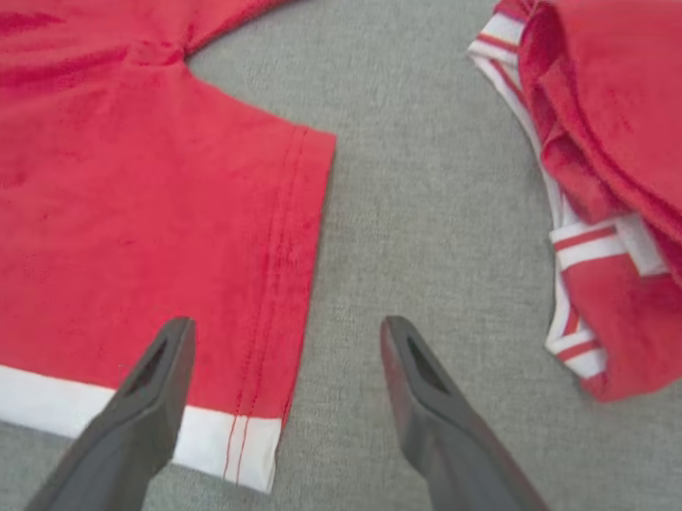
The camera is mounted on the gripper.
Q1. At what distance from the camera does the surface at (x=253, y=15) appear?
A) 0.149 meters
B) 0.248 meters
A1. B

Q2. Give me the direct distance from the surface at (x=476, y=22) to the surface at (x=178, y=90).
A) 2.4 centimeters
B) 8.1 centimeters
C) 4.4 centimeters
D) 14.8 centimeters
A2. D

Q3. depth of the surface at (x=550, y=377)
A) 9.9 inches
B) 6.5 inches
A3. B

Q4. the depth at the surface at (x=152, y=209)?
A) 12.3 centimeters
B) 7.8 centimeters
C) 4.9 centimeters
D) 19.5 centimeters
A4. D

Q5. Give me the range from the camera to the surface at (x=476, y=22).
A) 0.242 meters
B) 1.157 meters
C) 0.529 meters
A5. A

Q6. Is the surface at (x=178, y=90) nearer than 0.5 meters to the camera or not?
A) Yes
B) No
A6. A

